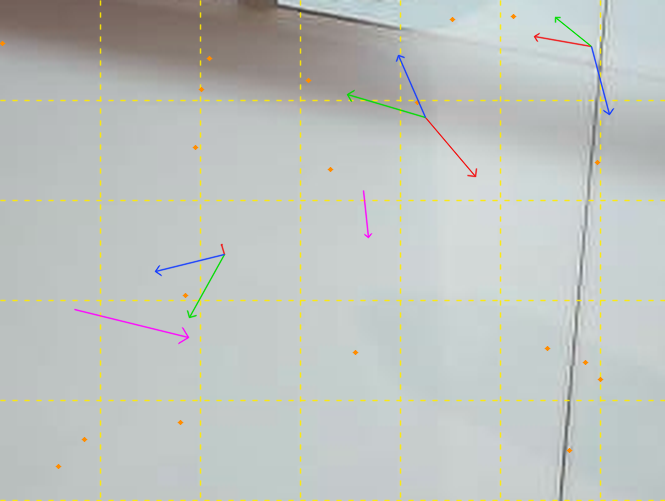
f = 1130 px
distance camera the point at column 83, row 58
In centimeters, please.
57.9cm.
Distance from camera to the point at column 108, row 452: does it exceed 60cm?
No.
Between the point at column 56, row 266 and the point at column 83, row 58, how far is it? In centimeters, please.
17.8cm.
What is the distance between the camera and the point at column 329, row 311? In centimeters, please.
42.7cm.
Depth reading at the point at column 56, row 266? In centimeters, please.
43.4cm.
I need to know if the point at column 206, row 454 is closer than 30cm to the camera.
No.
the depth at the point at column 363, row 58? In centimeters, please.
61.5cm.
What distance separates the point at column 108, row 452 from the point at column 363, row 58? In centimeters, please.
31.9cm.
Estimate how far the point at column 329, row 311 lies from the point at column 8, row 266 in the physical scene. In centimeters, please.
12.1cm.
